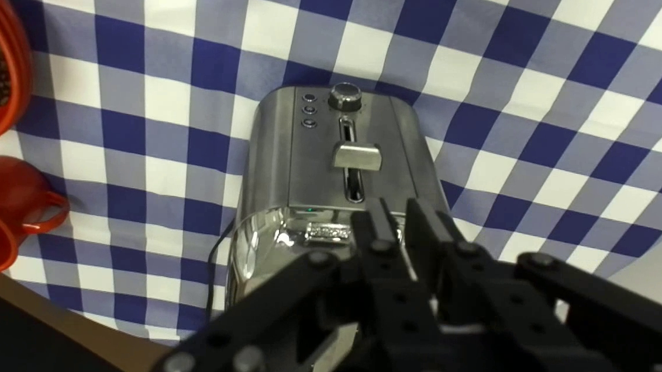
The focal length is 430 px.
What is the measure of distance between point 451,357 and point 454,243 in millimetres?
57

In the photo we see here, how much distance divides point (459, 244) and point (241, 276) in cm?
17.2

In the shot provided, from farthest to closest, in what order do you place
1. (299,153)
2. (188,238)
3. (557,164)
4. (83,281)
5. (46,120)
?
(83,281) > (188,238) > (557,164) > (46,120) > (299,153)

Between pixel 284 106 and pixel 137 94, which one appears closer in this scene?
pixel 284 106

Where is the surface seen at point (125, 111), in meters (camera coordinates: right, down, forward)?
(-0.192, -0.070, 0.395)

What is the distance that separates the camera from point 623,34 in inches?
14.33

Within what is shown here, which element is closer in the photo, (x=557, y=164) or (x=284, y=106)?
(x=284, y=106)

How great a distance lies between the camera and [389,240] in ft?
0.436

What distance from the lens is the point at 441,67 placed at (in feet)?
1.232

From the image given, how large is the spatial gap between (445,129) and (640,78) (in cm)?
17.0

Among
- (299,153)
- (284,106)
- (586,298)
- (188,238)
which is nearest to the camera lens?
(586,298)

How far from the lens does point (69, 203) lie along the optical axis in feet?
1.491

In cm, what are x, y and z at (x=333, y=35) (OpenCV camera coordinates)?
(0.2, -12.6, 35.9)

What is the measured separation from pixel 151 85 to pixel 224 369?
1.157 ft

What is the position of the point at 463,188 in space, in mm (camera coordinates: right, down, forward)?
(137, 3, 449)

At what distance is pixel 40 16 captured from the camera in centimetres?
34.4

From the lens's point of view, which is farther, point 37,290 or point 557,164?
point 37,290

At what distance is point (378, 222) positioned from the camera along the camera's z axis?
0.151 m

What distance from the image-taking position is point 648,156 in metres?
0.432

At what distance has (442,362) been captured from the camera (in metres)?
0.077

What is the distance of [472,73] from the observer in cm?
37.9

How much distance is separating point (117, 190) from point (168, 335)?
238mm

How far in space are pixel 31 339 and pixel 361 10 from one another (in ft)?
2.762
